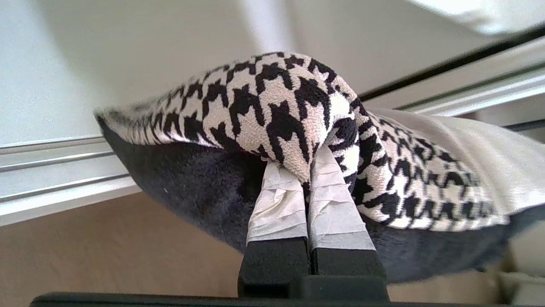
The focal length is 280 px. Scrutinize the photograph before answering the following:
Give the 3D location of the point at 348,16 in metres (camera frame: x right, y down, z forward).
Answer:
(0.179, -0.332, 0.653)

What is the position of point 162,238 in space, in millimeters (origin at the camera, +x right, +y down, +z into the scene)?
(-229, 168, 568)

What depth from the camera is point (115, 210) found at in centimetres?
52.1

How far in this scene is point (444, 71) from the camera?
0.521m

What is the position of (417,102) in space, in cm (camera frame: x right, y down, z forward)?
(30.4, -11.4, 58.0)

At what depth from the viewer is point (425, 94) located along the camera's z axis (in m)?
0.555

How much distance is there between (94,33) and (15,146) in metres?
0.202

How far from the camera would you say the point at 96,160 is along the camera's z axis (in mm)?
462

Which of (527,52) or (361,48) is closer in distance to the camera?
(527,52)

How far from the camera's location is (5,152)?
393mm

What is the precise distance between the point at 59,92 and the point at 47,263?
0.277 metres

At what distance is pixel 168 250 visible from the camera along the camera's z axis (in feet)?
1.877

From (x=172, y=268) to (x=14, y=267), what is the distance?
24.7 cm

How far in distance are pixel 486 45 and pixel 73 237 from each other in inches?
30.85

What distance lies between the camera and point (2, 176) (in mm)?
388

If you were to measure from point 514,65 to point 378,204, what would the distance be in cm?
46.4

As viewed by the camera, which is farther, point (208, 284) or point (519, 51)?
point (208, 284)

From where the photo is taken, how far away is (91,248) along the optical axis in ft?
1.605

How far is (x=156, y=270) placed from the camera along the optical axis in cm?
54.9

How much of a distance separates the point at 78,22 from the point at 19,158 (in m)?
0.222

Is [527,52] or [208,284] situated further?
[208,284]
